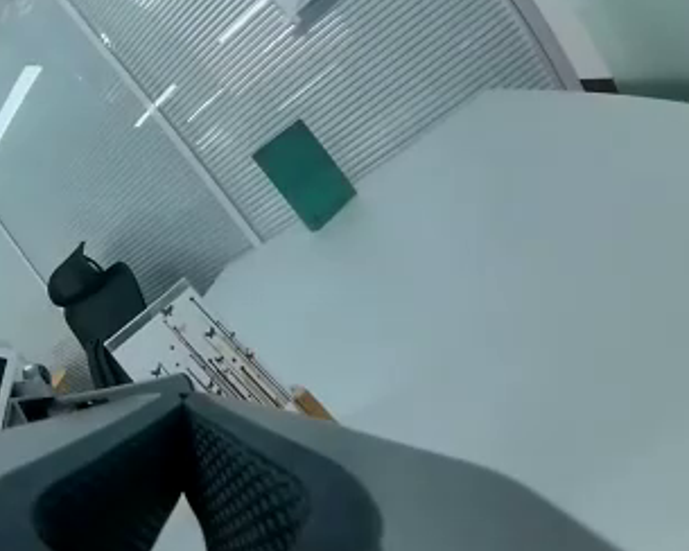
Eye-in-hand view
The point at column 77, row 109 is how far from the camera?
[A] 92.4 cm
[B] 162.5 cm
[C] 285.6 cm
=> A
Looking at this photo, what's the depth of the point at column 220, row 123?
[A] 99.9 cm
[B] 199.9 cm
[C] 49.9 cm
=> A
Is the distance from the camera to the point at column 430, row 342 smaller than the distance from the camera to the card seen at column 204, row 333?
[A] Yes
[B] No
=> B
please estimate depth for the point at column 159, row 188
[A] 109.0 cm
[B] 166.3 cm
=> A
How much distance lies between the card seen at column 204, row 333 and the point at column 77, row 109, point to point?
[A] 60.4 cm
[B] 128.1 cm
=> B
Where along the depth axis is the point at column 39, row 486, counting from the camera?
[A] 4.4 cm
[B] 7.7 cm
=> A
